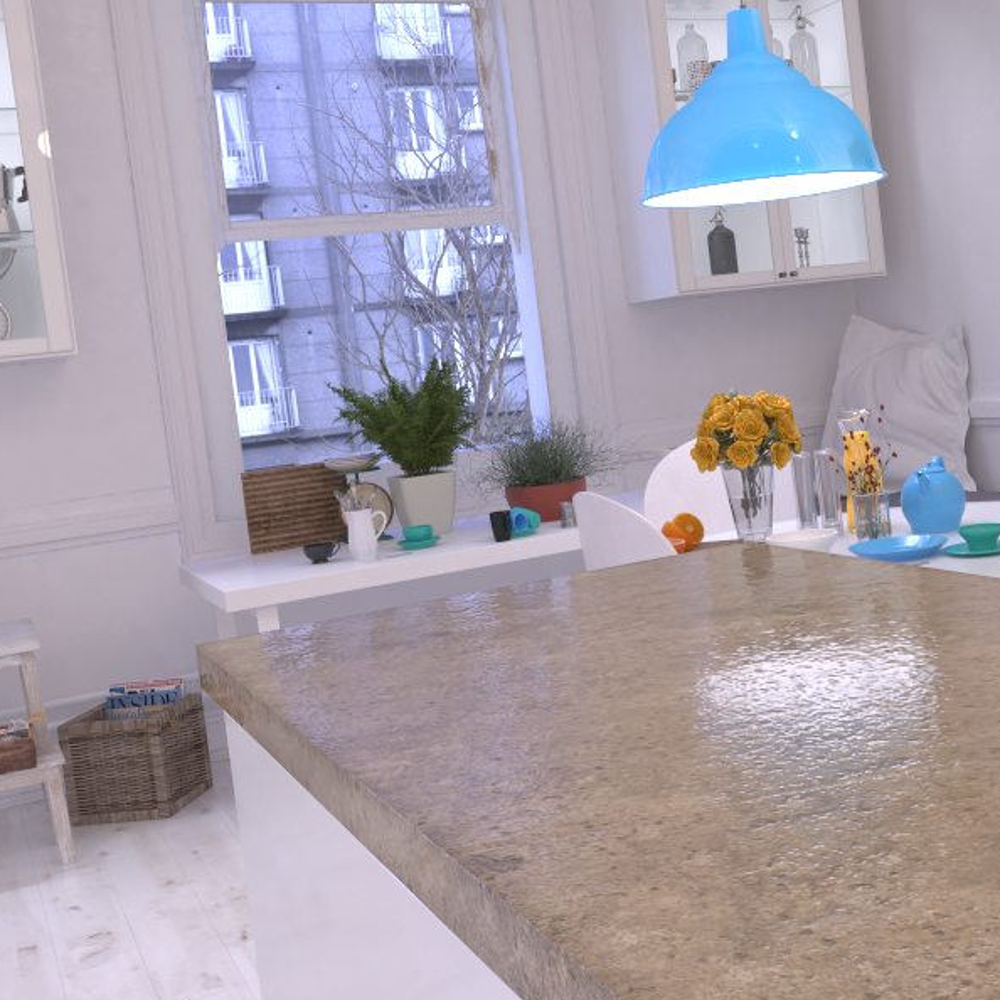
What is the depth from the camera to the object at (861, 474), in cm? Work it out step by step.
Edge pixels: (854, 409), (874, 539)
Real span across the view ≈ 29.1 cm
Span in the image = sqrt((874 - 854)^2 + (539 - 409)^2) = 132 px
Focal length ≈ 1490 px
Depth = focal length * real span / span in the image = 1490 * 29.1 / 132 = 328.5 cm
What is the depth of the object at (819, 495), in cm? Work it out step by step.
Edge pixels: (819, 449), (830, 529)
Real span across the view ≈ 17.8 cm
Span in the image = sqrt((830 - 819)^2 + (529 - 449)^2) = 81 px
Depth = focal length * real span / span in the image = 1490 * 17.8 / 81 = 327.4 cm
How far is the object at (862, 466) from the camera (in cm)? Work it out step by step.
Edge pixels: (859, 408), (873, 540)
Real span across the view ≈ 27.5 cm
Span in the image = sqrt((873 - 859)^2 + (540 - 408)^2) = 133 px
Depth = focal length * real span / span in the image = 1490 * 27.5 / 133 = 308.1 cm
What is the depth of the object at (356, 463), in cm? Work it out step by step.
Edge pixels: (325, 465), (380, 461)
Real span across the view ≈ 15.9 cm
Span in the image = sqrt((380 - 325)^2 + (465 - 461)^2) = 55 px
Depth = focal length * real span / span in the image = 1490 * 15.9 / 55 = 430.7 cm
